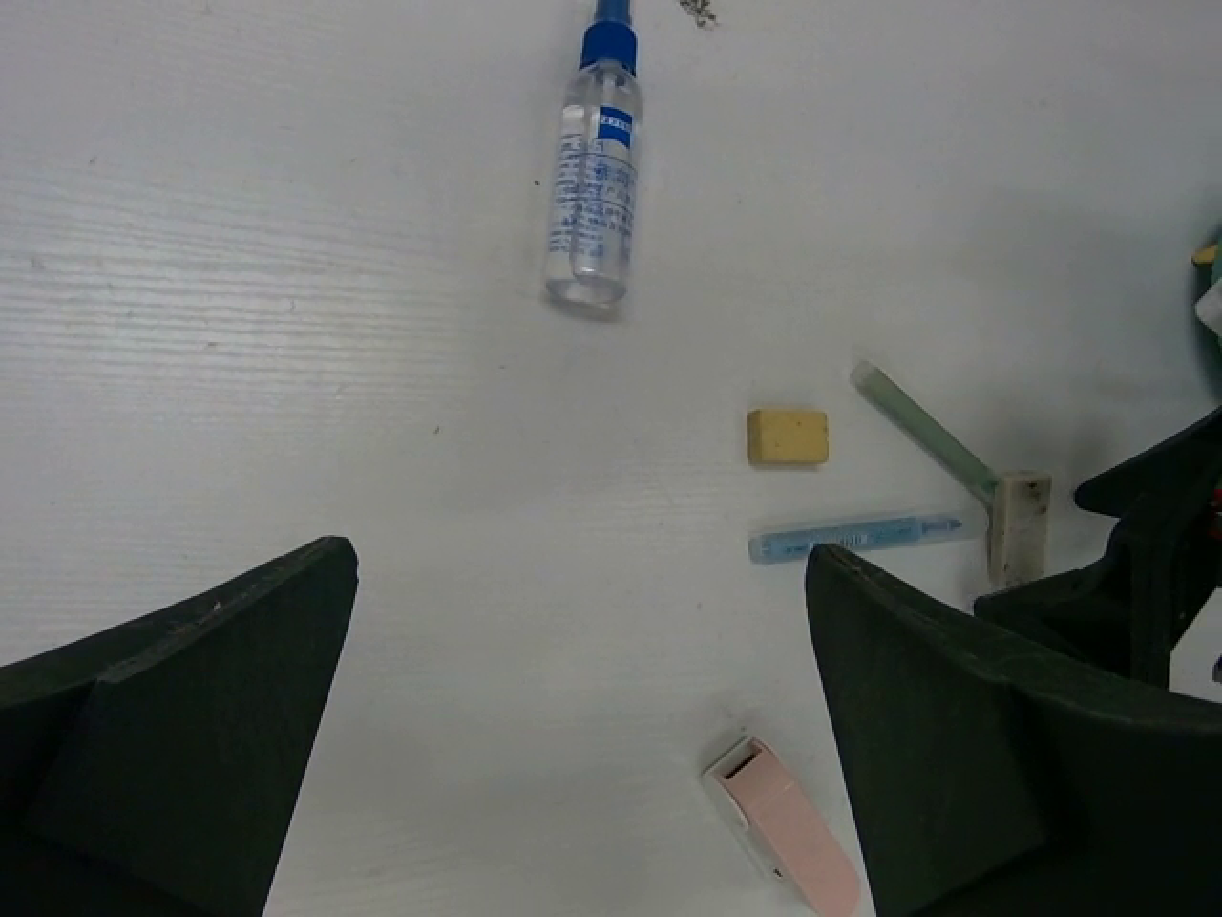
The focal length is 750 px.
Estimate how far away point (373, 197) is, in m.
0.28
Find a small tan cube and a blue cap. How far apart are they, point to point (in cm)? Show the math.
Small tan cube: pixel (783, 434), depth: about 31.2 cm
Blue cap: pixel (608, 39), depth: about 29.1 cm
Difference across the image: about 17.1 cm
Depth difference = 31.2 - 29.1 = 2.1 cm
Straight-line distance = sqrt(difference across the image^2 + depth difference^2) = sqrt(17.1^2 + 2.1^2) = 17.2 cm
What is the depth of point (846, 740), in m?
0.12
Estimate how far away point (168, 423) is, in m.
0.25
